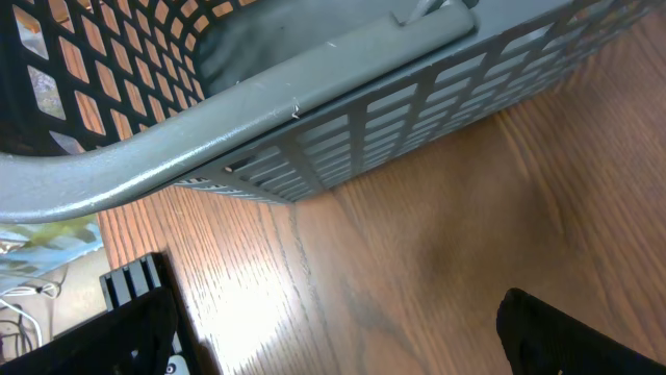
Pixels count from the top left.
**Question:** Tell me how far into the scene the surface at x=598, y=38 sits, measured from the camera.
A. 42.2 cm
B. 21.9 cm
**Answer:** B. 21.9 cm

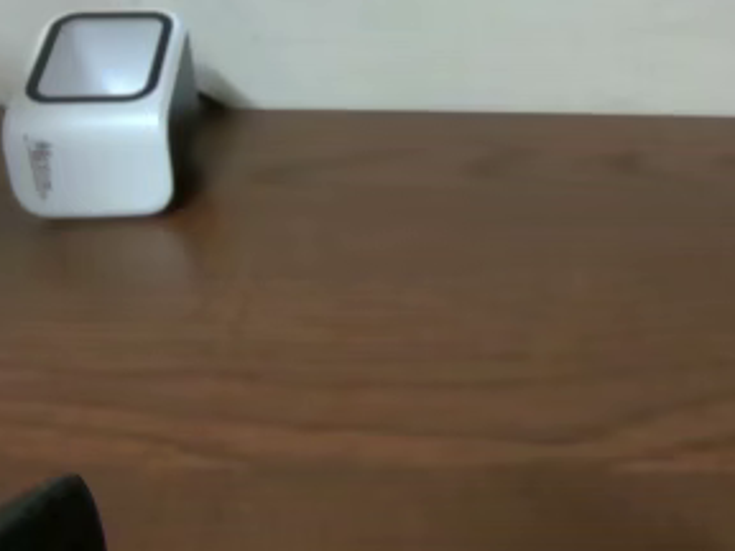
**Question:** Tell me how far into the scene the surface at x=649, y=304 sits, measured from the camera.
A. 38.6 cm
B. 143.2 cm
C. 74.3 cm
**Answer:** A. 38.6 cm

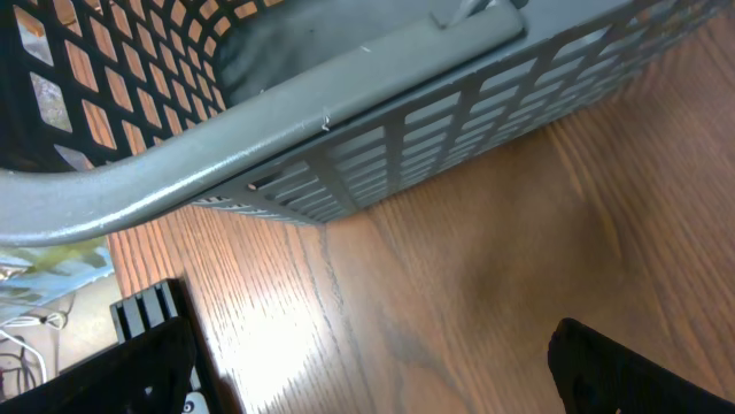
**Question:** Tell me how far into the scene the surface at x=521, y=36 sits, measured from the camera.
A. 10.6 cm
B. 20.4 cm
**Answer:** A. 10.6 cm

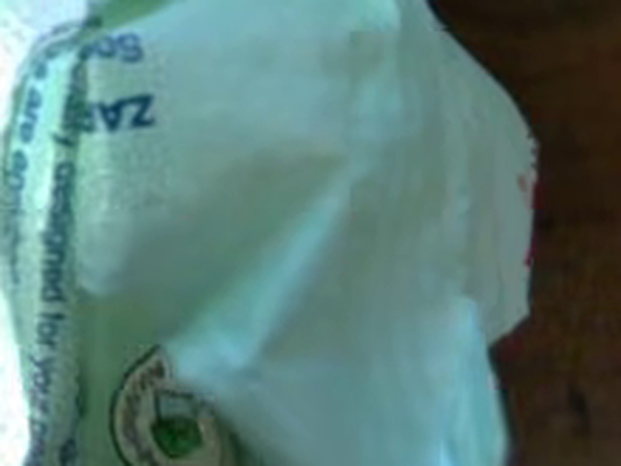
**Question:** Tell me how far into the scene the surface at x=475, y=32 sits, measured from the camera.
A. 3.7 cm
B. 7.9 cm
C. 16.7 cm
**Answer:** B. 7.9 cm

